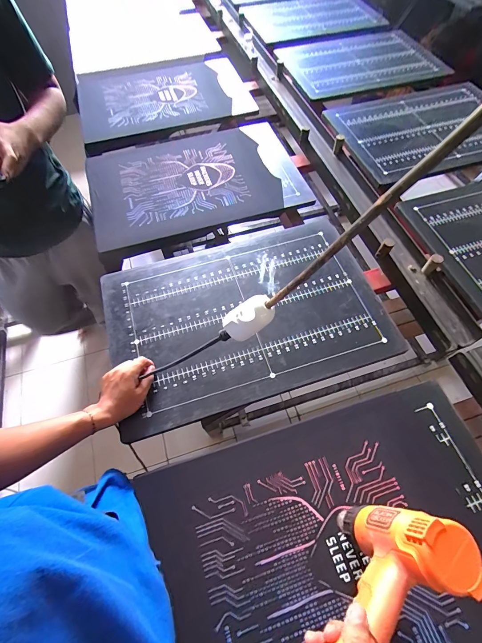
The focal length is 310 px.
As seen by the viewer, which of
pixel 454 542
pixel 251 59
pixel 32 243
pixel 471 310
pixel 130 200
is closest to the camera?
pixel 454 542

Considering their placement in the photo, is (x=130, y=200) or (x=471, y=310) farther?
(x=130, y=200)

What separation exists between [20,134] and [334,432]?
2.837ft

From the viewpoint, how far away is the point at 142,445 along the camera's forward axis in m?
1.149

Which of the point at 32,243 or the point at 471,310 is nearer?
the point at 471,310

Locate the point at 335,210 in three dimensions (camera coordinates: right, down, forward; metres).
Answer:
(0.644, -0.753, 2.105)

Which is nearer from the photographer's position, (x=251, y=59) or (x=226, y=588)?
(x=226, y=588)

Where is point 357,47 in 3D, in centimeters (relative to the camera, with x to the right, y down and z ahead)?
(50.8, -119.2, 134.6)

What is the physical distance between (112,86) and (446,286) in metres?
1.454

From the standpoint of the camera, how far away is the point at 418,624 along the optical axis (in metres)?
0.444

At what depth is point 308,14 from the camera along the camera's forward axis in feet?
5.012

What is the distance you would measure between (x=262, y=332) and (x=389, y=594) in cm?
44.0

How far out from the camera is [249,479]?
0.537 m

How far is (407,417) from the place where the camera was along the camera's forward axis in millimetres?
582

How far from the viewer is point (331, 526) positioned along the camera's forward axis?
0.501 metres

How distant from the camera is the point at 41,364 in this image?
1.679 metres

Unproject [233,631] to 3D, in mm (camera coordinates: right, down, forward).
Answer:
(-11, 446, 445)

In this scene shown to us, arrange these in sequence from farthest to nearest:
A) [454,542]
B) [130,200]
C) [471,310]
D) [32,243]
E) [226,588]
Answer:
1. [130,200]
2. [32,243]
3. [471,310]
4. [226,588]
5. [454,542]

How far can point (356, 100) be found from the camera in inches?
45.37

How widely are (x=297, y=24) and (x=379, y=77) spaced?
1.899 ft

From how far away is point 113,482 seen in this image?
53.2 cm

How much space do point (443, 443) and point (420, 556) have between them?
325 mm

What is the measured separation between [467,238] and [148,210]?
2.857 feet
